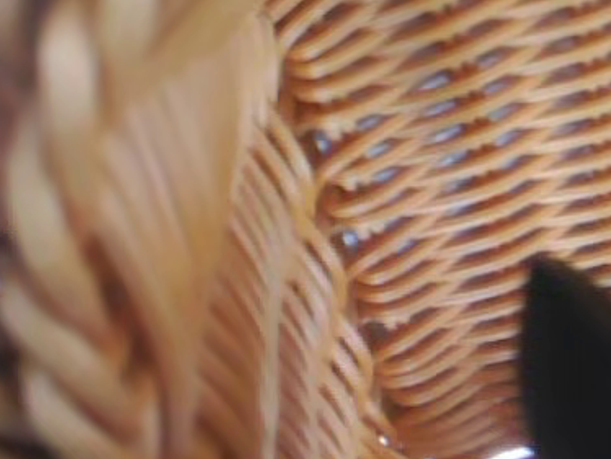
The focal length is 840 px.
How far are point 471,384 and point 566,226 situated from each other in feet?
0.123

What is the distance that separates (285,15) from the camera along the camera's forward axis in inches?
4.98

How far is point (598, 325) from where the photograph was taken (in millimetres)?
98

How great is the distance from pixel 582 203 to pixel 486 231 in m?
0.019

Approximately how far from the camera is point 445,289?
15.8cm

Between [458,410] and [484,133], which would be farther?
[458,410]

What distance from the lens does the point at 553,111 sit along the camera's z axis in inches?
5.73

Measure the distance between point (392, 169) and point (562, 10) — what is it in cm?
3.9

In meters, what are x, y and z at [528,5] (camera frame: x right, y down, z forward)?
(0.037, -0.037, 0.136)

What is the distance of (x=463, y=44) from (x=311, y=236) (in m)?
0.041

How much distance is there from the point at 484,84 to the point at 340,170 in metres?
0.029

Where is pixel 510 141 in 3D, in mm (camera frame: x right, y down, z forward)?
(36, -15, 147)

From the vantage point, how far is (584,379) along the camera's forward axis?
100 mm

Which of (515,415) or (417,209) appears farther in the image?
(515,415)

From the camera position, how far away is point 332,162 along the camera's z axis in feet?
0.463

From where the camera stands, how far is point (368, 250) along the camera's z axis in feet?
0.496

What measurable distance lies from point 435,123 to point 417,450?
0.234ft

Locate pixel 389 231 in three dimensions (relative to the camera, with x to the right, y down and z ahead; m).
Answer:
(0.015, 0.000, 0.150)

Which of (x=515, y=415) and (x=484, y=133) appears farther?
(x=515, y=415)

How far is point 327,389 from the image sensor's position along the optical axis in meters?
0.150

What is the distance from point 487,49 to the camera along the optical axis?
5.42 inches
